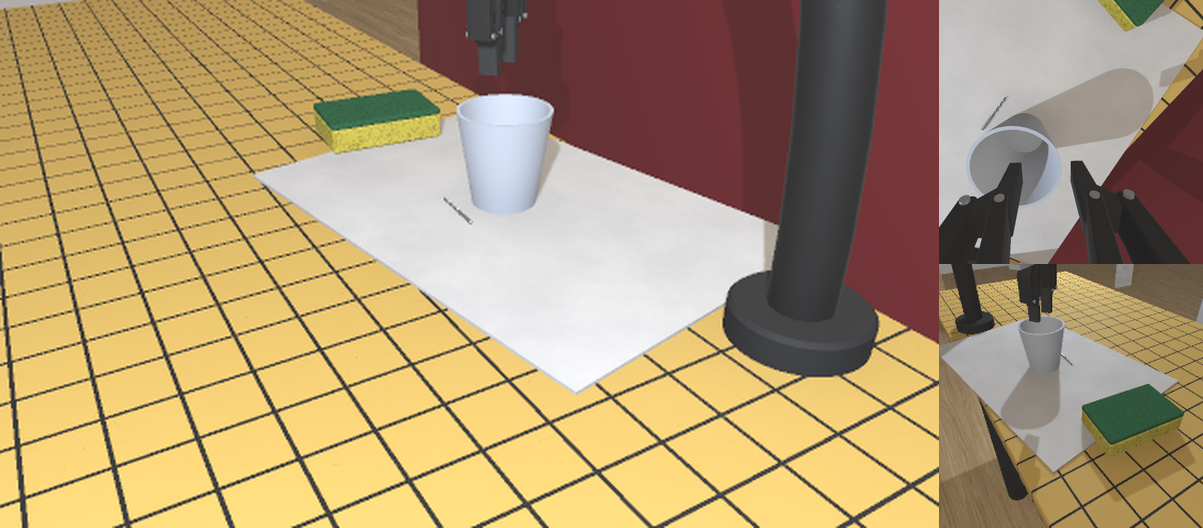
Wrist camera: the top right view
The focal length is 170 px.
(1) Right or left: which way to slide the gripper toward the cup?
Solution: left
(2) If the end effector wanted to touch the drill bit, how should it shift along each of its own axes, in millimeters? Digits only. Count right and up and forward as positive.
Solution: (-63, 12, 103)
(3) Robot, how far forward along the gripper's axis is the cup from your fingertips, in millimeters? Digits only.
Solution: 103
